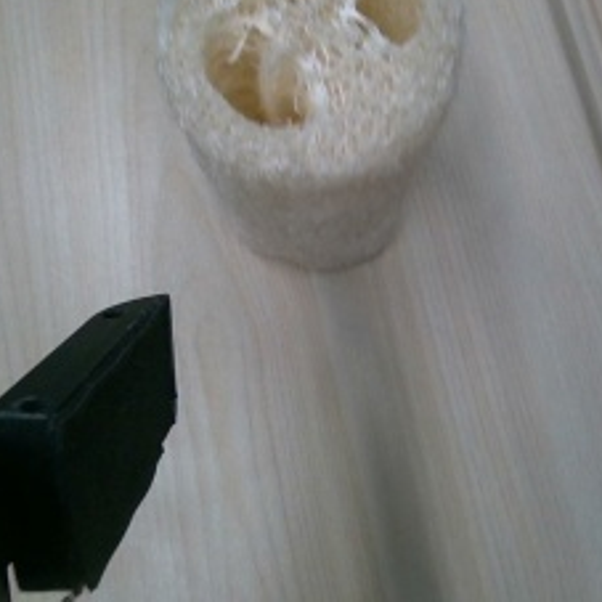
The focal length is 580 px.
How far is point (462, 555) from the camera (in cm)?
16.9
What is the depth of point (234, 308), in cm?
18.3
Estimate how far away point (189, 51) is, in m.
0.108
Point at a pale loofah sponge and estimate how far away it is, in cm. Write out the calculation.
Pixel: (306, 51)
Opposite edges: (176, 116), (441, 116)
Size in pixels = 441 - 176 = 265 px
Actual size ~ 5.2 cm
Distance = focal length * actual size / size in pixels = 580 * 5.2 / 265 = 11.4 cm
